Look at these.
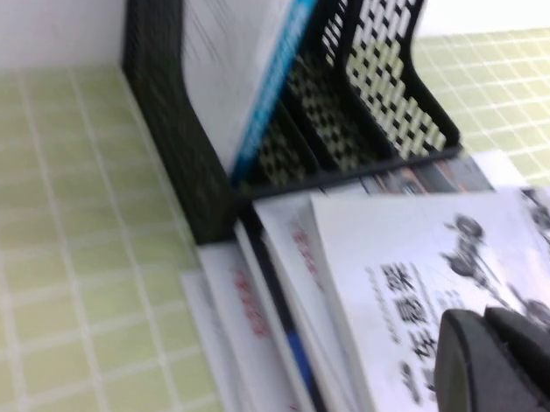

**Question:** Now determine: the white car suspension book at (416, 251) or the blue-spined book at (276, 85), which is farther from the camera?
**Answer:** The white car suspension book lies farther out.

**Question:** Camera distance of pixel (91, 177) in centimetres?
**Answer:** Close to 50.4 cm.

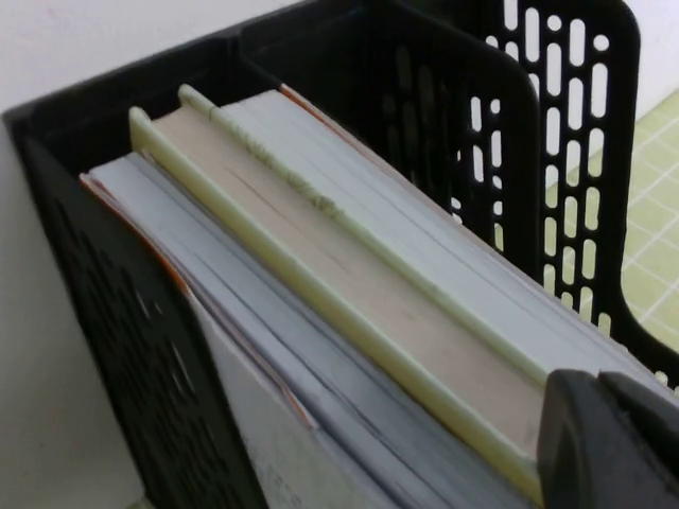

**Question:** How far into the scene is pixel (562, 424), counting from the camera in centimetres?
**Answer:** Close to 10.1 cm.

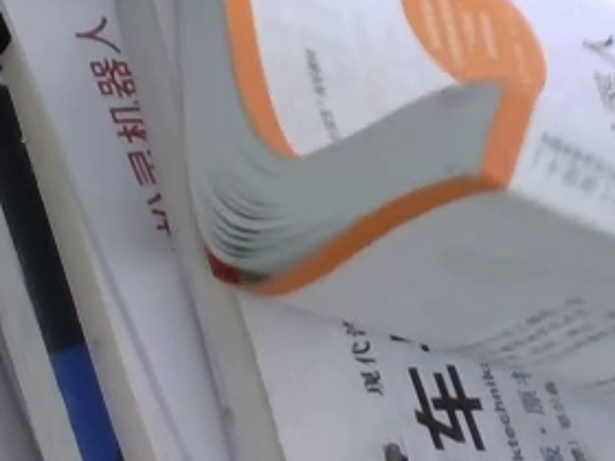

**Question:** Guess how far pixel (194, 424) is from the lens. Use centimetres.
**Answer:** Its depth is about 30.4 cm.

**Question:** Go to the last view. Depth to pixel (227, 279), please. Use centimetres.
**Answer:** About 30.8 cm from the camera.

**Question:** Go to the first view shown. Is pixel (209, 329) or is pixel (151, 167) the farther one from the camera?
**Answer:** It's pixel (151, 167).

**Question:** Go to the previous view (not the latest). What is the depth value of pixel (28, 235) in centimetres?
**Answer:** I'd estimate 29.8 cm.

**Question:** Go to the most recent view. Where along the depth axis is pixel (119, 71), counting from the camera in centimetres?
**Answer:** It's 35.2 cm away.

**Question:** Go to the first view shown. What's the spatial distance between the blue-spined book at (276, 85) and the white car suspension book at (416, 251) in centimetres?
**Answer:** Straight line: 16.8 cm.

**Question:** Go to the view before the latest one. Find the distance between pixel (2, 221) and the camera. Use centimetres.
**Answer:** Around 28.6 cm.

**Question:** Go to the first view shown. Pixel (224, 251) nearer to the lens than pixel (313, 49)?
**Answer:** Yes

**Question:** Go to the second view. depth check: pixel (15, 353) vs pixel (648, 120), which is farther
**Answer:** Pixel (648, 120), by depth.

